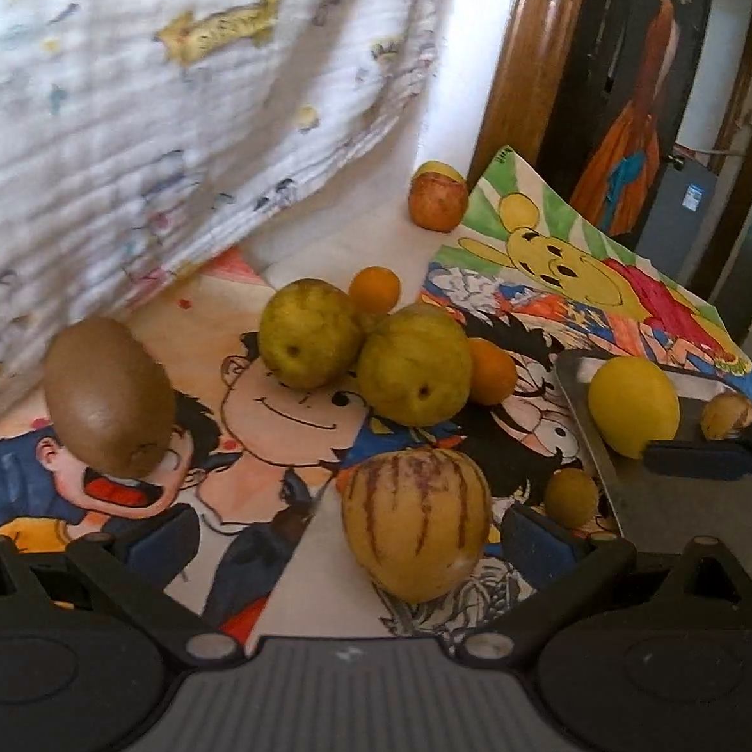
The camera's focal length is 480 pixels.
Would sliding the striped tan melon rightward in the image start closing the horizontal gap to the brown kiwi-like fruit at column 109, row 397?
Answer: no
Using column numbers that increase to the right, is the column of the striped tan melon the bigger number compared with the brown kiwi-like fruit at column 109, row 397?
Answer: yes
